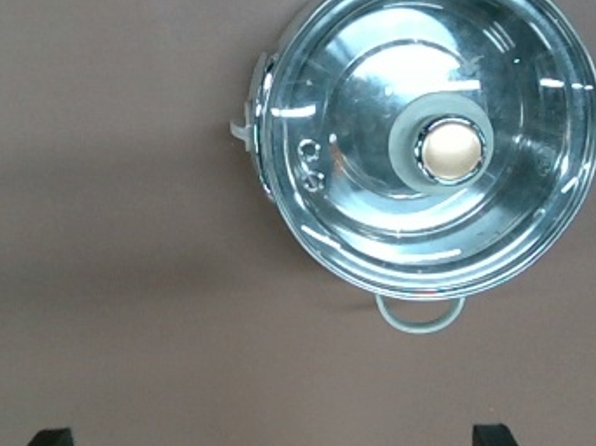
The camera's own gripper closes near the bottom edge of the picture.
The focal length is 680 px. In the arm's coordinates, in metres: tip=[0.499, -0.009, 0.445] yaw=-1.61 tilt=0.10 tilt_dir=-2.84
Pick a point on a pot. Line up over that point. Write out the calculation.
Pot: pixel (422, 124)
Where the gripper would land: (285, 182)
Offset right in the image: about 0.089 m
Offset up in the image: about 0.046 m
Image right, in the arm's axes = (cos(yaw), sin(yaw)) = (cos(-1.61), sin(-1.61)) = (-0.039, -0.999)
Image up, in the arm's axes = (-sin(yaw), cos(yaw)) = (0.999, -0.039)
Move = offset right * image right + offset up * image up = 0.089 * (-0.039, -0.999) + 0.046 * (0.999, -0.039) = (0.042, -0.091) m
Target = tip + move = (0.499, -0.009) + (0.042, -0.091) = (0.541, -0.100) m
Length of the move = sqrt(0.042^2 + (-0.091)^2) = 0.100 m
Lined up already (within 0.02 m)? 0.100 >= 0.02, so no
